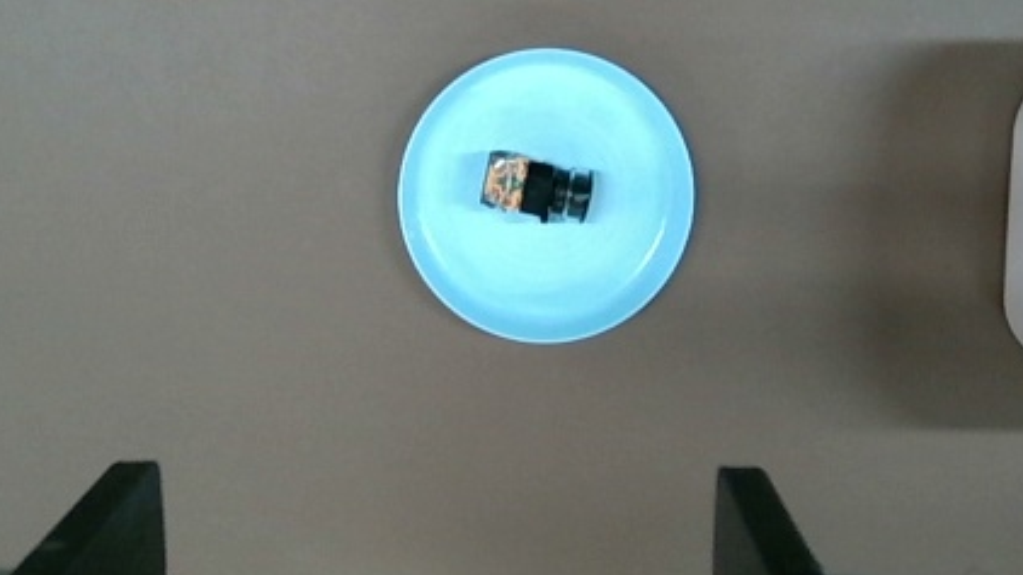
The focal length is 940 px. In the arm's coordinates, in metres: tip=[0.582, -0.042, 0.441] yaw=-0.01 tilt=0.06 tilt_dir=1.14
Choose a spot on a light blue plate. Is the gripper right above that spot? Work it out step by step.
Light blue plate: pixel (469, 263)
Going straight down, the gripper lands at: (467, 234)
Error right in the image ≈ 0.000 m
Error up in the image ≈ -0.019 m
Image right, in the arm's axes = (cos(yaw), sin(yaw)) = (cos(-0.01), sin(-0.01)) = (1.000, -0.010)
Image up, in the arm's axes = (-sin(yaw), cos(yaw)) = (0.010, 1.000)
Move = error right × image right + error up × image up = 0.000 × (1.000, -0.010) + (-0.019) × (0.010, 1.000) = (0.000, -0.019) m
Goal = tip + move = (0.582, -0.042) + (0.000, -0.019) = (0.582, -0.061) m
Distance to move = √(0.000² + (-0.019)²) = 0.019 m
Lined up (within 0.02 m)? 0.019 < 0.02, so yes
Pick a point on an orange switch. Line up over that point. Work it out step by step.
Orange switch: pixel (536, 190)
Going straight down, the gripper lands at: (467, 234)
Error right in the image ≈ 0.043 m
Error up in the image ≈ 0.029 m
Image right, in the arm's axes = (cos(yaw), sin(yaw)) = (cos(-0.01), sin(-0.01)) = (1.000, -0.010)
Image up, in the arm's axes = (-sin(yaw), cos(yaw)) = (0.010, 1.000)
Move = error right × image right + error up × image up = 0.043 × (1.000, -0.010) + 0.029 × (0.010, 1.000) = (0.043, 0.029) m
Goal = tip + move = (0.582, -0.042) + (0.043, 0.029) = (0.625, -0.013) m
Distance to move = √(0.043² + 0.029²) = 0.052 m
Lined up already (within 0.02 m)? 0.052 ≥ 0.02, so no
